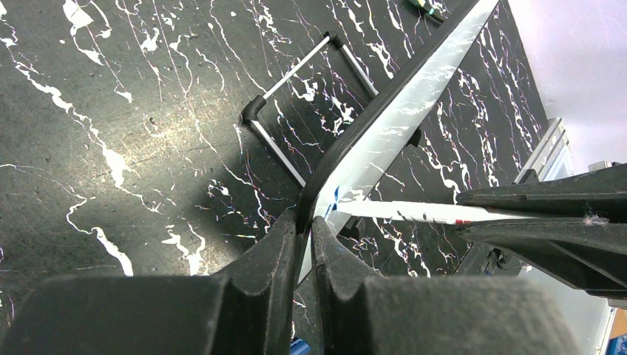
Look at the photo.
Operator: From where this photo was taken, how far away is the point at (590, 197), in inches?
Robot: Around 5.3 in.
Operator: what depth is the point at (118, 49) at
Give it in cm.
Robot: Depth: 23.8 cm.
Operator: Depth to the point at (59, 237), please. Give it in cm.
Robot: That's 21.2 cm.
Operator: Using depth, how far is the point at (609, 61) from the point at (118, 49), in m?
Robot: approx 0.789 m
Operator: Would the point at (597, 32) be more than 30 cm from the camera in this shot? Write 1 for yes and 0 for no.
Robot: 1
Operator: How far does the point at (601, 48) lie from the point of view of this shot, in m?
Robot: Approximately 0.581 m.
